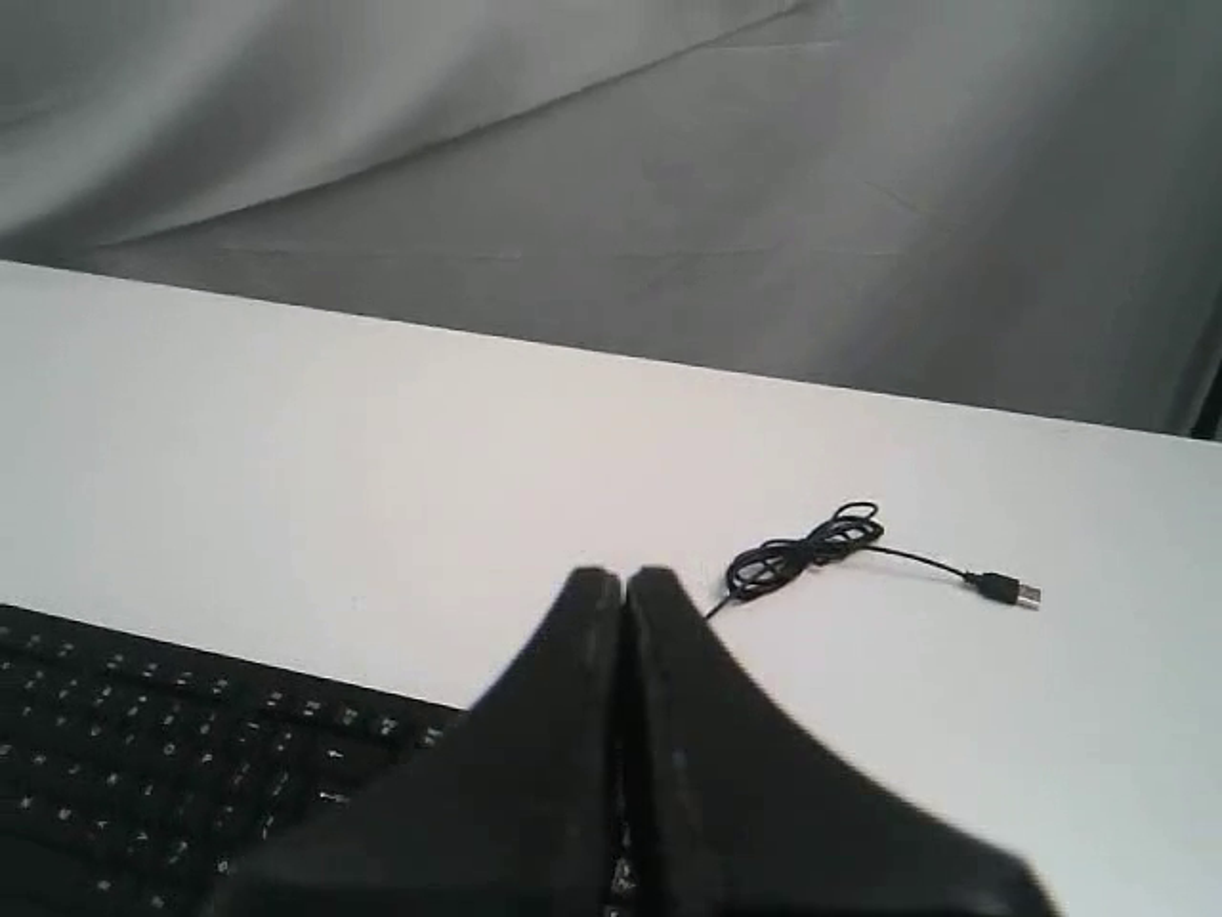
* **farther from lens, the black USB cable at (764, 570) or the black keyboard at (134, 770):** black USB cable
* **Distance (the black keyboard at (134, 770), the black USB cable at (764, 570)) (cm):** 32.2
